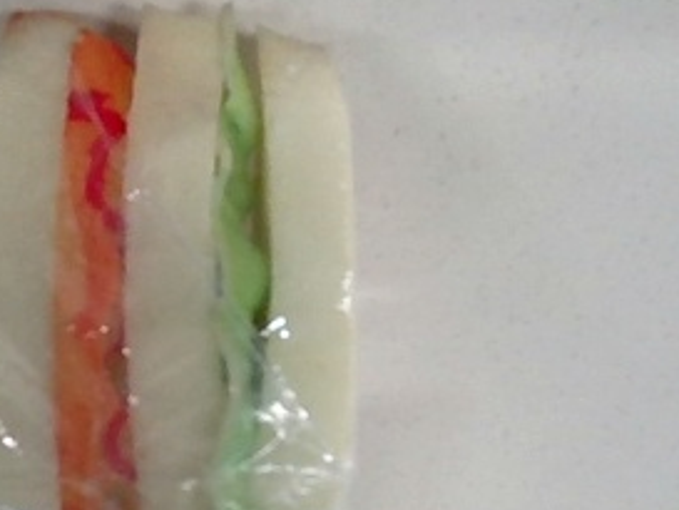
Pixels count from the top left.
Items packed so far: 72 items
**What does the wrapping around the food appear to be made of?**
It appears to be made of thin, transparent plastic film.

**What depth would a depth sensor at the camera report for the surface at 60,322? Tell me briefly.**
Around 4 in.

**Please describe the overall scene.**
A wrapped sandwich with layers of pale bread occupies the left side of the view, with an orange and red filling in one gap and a green, leafy-looking filling in the other. It rests against a plain, light-coloured surface that fills the right side.

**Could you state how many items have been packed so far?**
So far, 72 items have been packed.

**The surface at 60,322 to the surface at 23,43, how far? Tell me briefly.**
My estimate is 2 in.

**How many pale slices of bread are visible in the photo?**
Three slices.

